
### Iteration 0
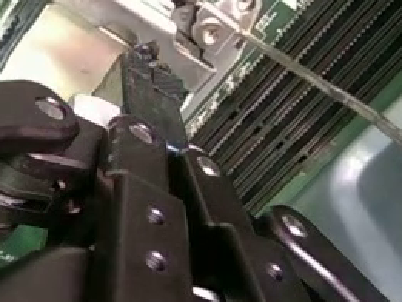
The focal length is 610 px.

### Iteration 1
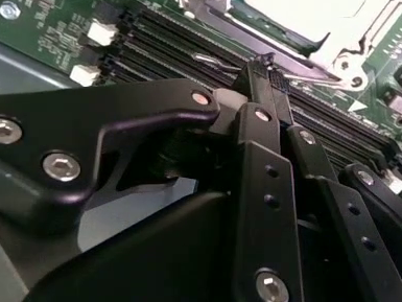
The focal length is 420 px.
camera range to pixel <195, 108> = 4 inches
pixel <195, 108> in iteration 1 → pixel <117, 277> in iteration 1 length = 2 inches
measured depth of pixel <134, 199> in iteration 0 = 4 inches
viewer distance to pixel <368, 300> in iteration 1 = 3 inches
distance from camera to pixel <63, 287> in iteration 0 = 3 inches
